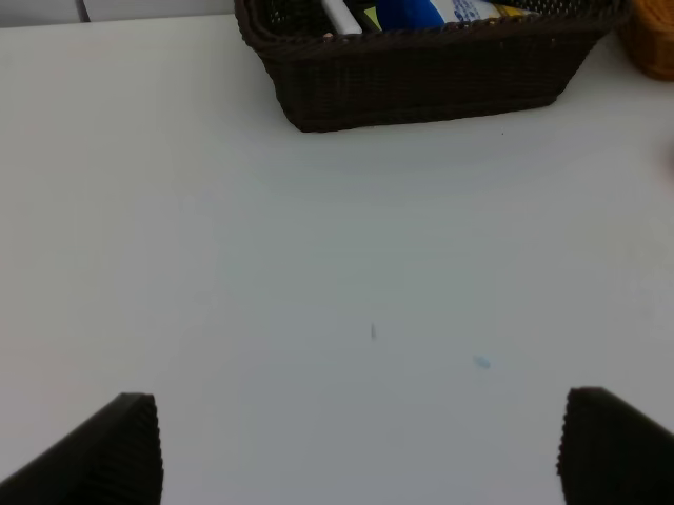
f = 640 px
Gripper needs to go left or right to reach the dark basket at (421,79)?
right
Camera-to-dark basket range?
51 centimeters
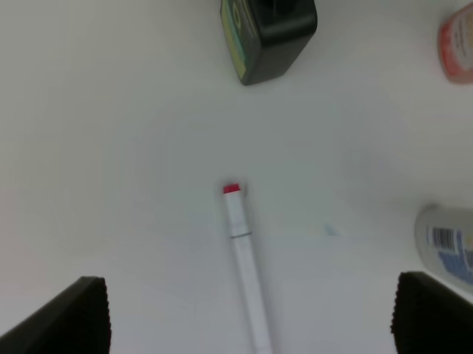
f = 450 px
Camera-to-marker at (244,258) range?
34 centimeters
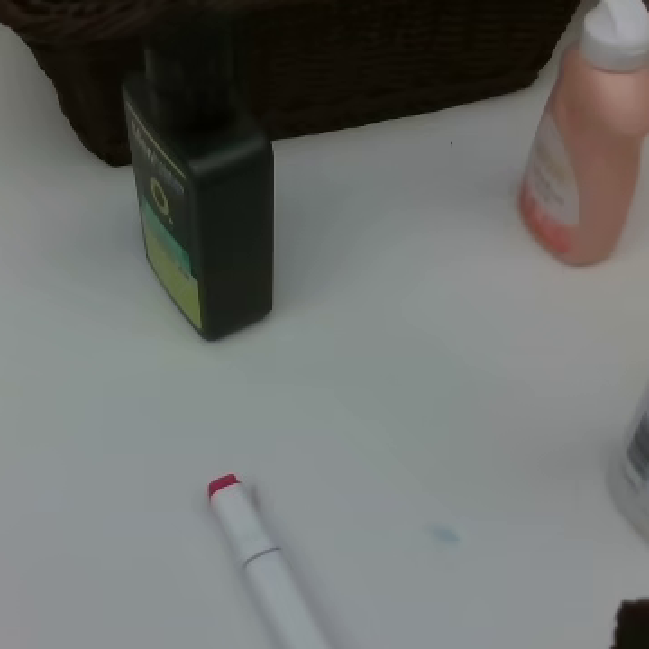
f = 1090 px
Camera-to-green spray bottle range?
41 centimeters
